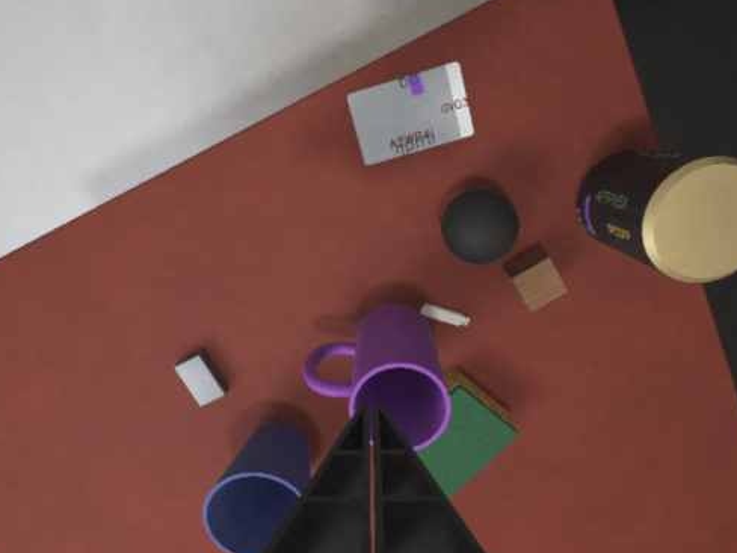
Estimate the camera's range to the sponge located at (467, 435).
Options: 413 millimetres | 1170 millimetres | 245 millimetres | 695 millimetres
413 millimetres
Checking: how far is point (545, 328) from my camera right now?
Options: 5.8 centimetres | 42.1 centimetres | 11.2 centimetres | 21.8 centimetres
42.1 centimetres
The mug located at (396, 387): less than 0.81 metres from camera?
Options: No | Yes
Yes
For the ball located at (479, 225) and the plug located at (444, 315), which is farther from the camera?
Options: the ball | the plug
the plug
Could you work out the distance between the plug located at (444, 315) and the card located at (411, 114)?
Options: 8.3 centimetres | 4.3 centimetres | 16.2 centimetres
16.2 centimetres
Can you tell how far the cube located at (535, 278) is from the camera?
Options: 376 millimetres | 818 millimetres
376 millimetres
